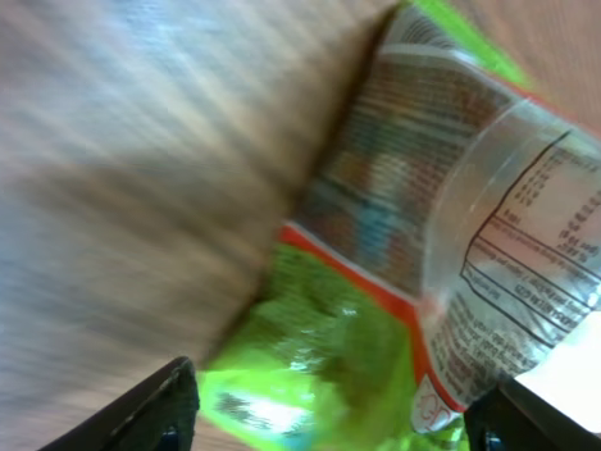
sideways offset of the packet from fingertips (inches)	right 1.4
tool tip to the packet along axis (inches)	0.6
